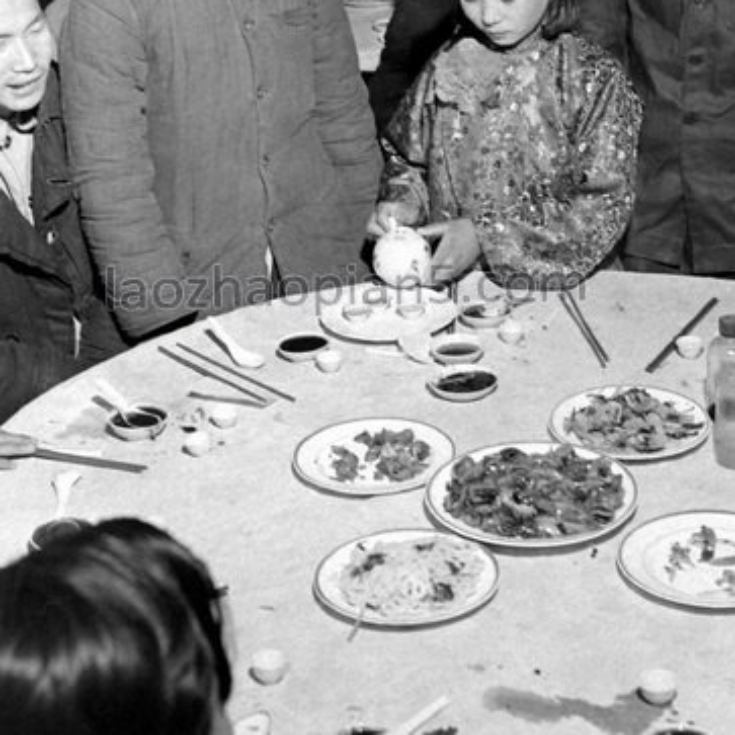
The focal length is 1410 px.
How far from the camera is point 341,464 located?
2150 mm

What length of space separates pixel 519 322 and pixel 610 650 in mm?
1029

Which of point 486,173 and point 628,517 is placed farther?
point 486,173

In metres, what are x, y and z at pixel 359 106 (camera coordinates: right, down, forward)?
(-0.02, -0.60, 3.21)

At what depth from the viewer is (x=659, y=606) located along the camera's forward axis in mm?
1802

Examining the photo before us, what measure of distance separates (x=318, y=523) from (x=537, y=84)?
1199 mm

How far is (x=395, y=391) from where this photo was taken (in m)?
2.44

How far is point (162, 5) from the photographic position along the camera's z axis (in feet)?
9.41

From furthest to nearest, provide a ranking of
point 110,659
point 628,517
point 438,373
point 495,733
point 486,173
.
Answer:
point 486,173 → point 438,373 → point 628,517 → point 495,733 → point 110,659

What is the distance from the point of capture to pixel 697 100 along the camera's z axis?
3130 millimetres

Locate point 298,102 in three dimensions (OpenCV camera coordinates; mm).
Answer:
(-152, -588, 3101)

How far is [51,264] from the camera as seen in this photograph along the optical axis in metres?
2.89

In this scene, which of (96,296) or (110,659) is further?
(96,296)

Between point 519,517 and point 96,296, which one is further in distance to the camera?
point 96,296

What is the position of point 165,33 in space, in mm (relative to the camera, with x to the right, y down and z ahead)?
(-420, -692, 2890)

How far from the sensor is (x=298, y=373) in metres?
2.53

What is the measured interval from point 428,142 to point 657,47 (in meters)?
0.59

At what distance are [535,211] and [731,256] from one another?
2.09 feet

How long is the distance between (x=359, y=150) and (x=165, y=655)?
2.13 m

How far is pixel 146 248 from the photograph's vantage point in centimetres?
287

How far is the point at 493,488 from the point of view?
6.62ft

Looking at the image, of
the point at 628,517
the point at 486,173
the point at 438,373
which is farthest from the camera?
the point at 486,173

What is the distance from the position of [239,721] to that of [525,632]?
37cm
